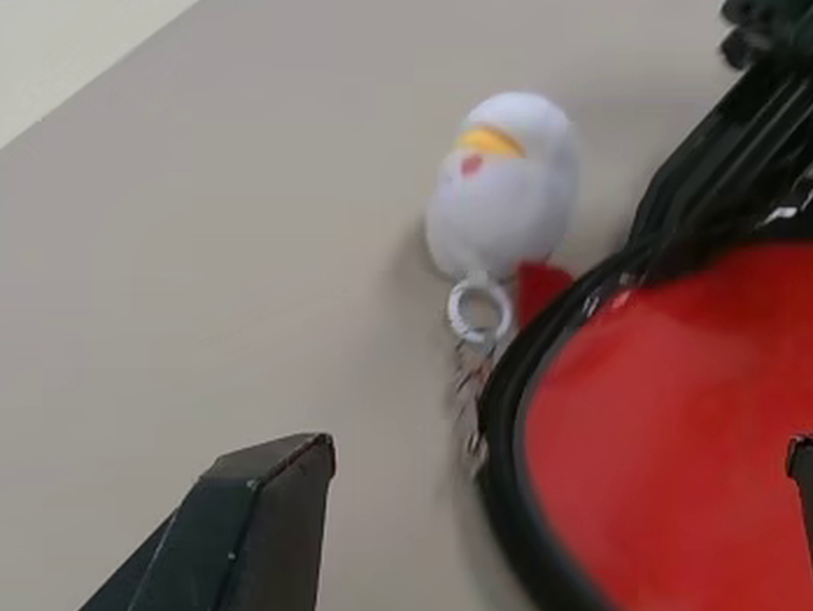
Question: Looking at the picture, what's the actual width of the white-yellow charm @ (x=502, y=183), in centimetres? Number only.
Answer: 4.9

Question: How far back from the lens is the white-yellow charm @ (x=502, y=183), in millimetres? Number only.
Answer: 287

